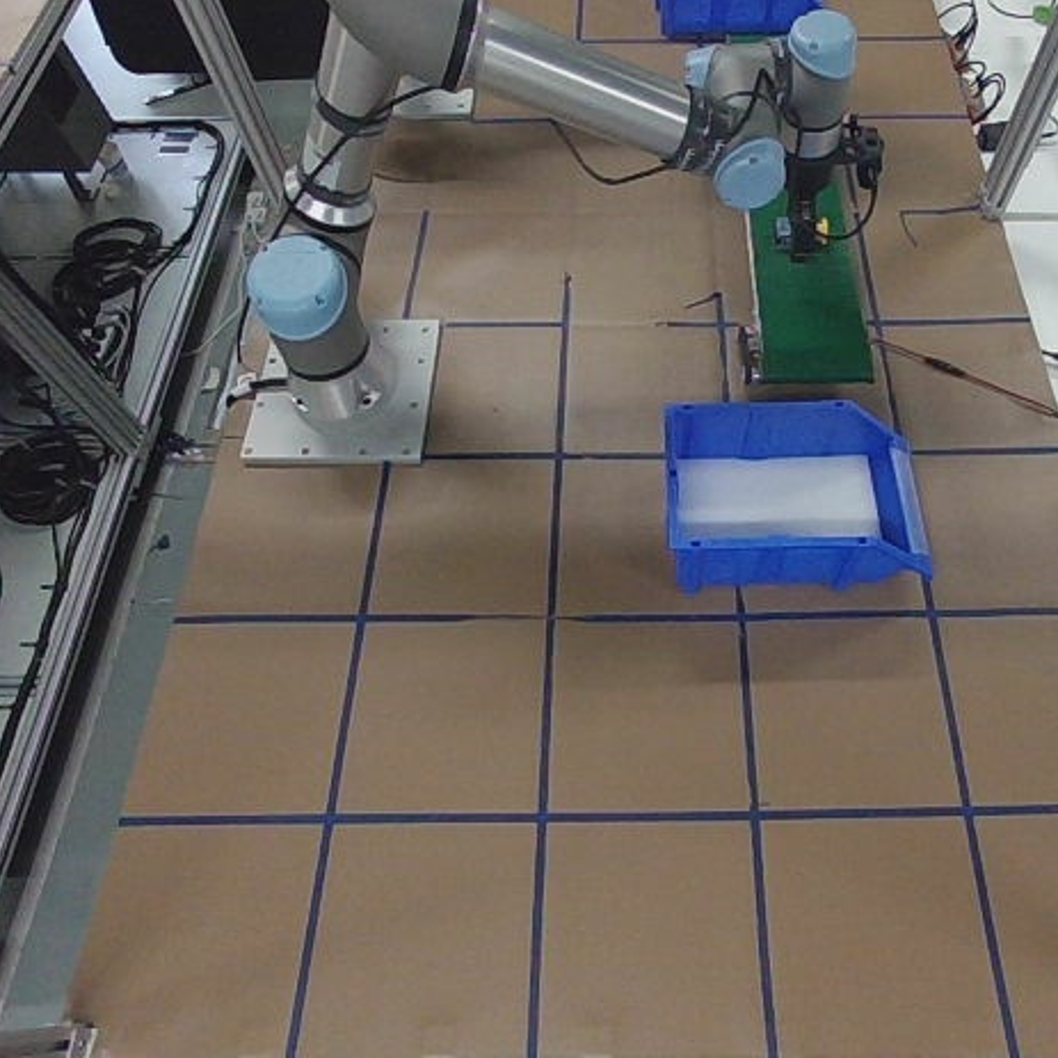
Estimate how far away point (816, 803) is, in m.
0.952
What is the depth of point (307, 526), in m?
1.127
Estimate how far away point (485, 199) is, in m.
1.442
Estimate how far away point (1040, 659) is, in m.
1.028
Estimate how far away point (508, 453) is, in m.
1.186
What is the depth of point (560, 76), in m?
0.801
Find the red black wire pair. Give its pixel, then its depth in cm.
(949, 371), 124.6 cm
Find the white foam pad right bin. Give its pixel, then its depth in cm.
(720, 497), 111.4 cm
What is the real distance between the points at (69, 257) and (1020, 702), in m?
2.518
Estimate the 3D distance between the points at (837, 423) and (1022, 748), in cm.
44.2
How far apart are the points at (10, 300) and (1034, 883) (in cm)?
190.1
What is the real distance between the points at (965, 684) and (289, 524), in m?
0.889
